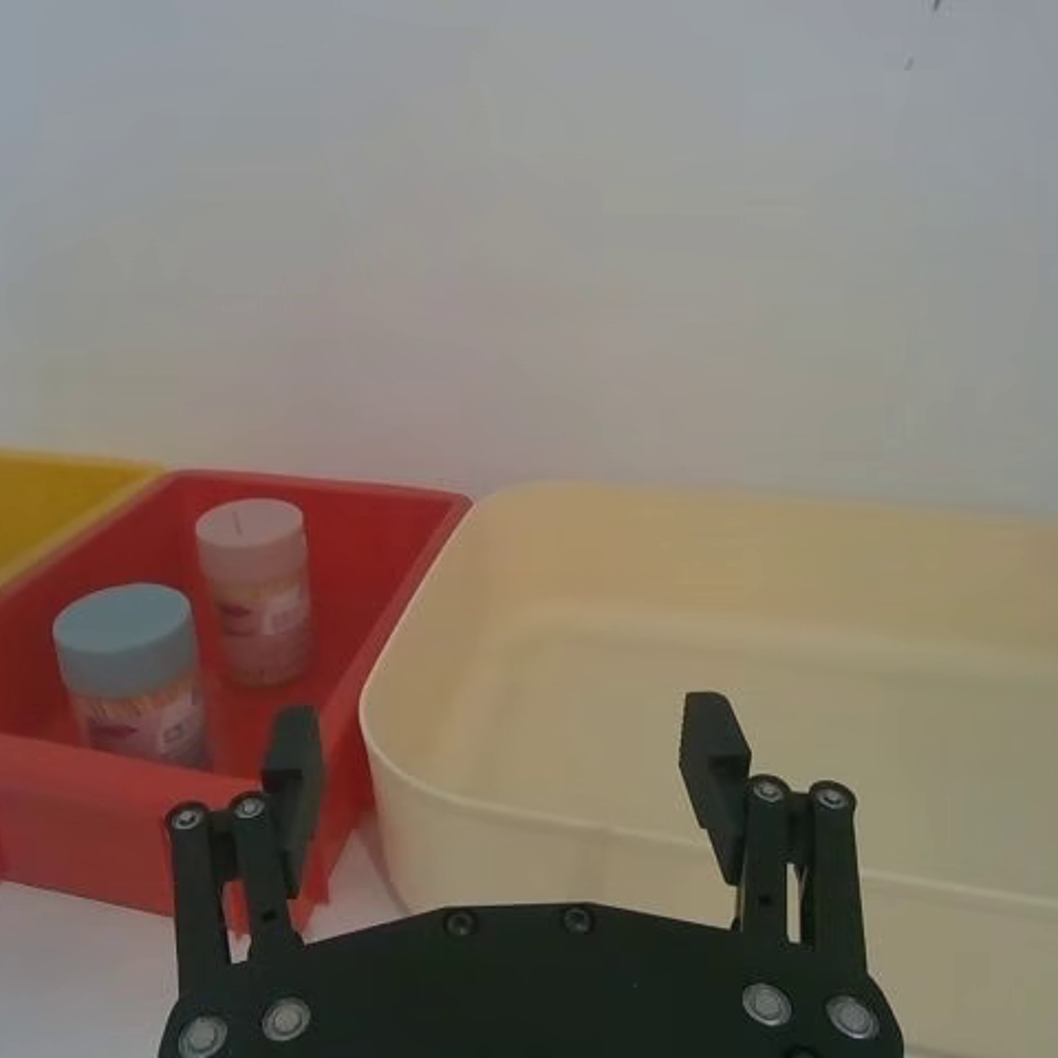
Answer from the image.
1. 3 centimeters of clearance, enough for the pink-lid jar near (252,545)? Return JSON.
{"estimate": false}
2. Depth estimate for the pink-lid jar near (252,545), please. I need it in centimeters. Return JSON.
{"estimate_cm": 38.3}
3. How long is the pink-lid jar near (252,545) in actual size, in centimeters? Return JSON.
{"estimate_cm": 8.8}
